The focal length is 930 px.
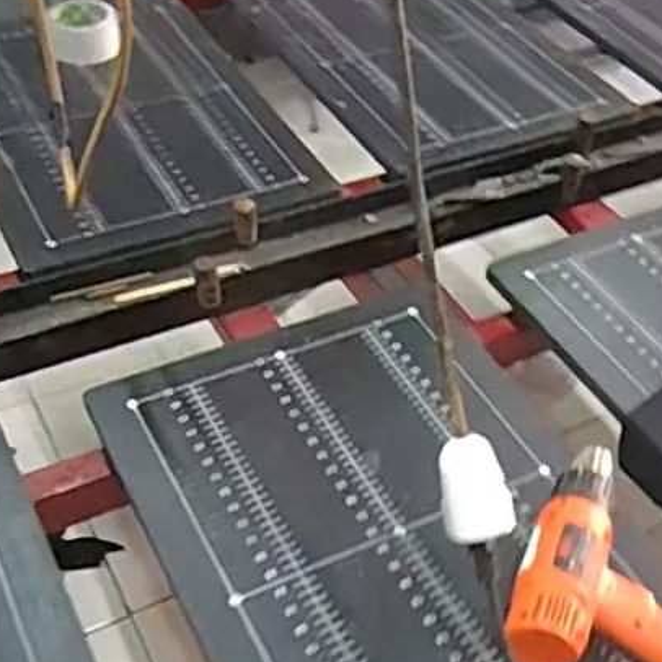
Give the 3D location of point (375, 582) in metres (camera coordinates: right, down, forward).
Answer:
(0.039, 0.220, 0.791)

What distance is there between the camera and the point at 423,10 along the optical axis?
1.557 m

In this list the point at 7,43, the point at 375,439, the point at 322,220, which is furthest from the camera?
the point at 7,43

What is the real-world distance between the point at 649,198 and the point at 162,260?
0.645 m

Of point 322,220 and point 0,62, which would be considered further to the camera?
point 0,62

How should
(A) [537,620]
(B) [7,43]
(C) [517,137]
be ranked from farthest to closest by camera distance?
(B) [7,43], (C) [517,137], (A) [537,620]

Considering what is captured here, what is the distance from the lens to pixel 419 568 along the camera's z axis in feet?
2.639

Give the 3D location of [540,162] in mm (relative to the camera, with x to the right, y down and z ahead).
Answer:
(280, -219, 1277)

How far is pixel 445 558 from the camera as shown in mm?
810

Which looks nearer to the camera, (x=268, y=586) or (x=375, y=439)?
(x=268, y=586)

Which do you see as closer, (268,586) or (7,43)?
(268,586)

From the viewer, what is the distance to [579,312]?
1067 millimetres

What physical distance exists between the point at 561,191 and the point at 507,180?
0.237 feet

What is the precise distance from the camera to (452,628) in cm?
75.6

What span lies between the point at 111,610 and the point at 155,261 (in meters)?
0.968

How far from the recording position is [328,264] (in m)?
1.171

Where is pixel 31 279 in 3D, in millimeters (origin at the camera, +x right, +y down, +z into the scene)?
(-334, -53, 1085)

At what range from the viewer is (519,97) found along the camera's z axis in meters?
1.493

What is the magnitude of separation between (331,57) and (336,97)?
70 millimetres

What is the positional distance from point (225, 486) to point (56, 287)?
34.7 centimetres

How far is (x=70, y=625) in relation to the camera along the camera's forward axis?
2.478 ft

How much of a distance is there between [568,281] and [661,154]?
1.164ft

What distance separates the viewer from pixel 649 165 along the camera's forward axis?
132.9 cm
